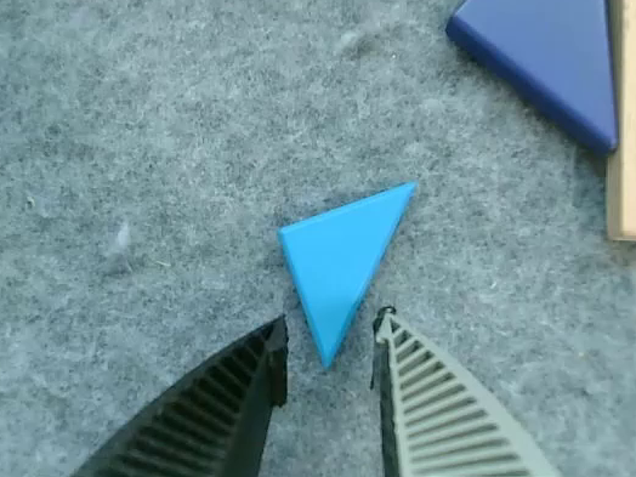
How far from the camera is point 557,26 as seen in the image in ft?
0.415

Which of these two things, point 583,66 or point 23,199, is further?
point 23,199

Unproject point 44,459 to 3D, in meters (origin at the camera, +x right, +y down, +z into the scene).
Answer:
(-0.071, 0.057, 0.139)

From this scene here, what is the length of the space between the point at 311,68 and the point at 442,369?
0.082 meters

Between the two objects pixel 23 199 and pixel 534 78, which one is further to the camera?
pixel 23 199

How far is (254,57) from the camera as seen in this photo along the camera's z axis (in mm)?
143

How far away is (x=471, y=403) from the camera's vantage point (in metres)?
0.097

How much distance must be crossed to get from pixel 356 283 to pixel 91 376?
0.240 ft

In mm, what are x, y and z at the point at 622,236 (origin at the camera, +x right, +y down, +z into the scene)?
(66, 0, 121)

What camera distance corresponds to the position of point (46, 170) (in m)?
0.147

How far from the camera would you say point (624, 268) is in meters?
0.128

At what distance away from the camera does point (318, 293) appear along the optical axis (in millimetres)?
127

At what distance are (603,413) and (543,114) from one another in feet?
0.230

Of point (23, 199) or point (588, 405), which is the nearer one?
point (588, 405)

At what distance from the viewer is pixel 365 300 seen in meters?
0.134

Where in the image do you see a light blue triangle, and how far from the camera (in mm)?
(342, 265), 127 mm

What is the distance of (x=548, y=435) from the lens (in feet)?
0.413

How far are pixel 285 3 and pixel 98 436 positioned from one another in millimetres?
121
